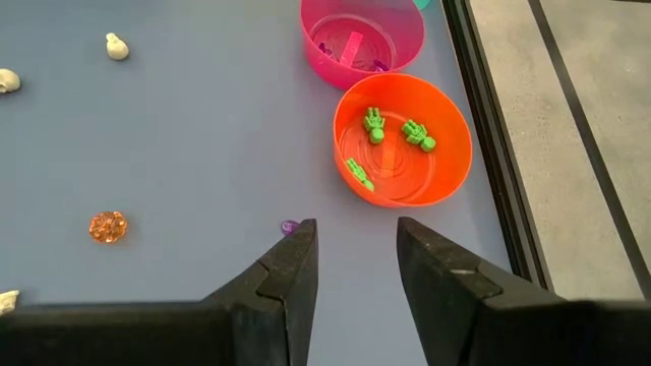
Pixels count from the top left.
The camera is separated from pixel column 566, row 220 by 1.27 metres.
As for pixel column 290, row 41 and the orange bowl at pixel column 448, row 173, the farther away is pixel column 290, row 41.
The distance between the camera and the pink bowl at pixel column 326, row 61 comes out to 0.29 metres.
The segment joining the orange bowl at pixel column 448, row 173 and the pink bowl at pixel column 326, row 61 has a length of 0.14 metres.
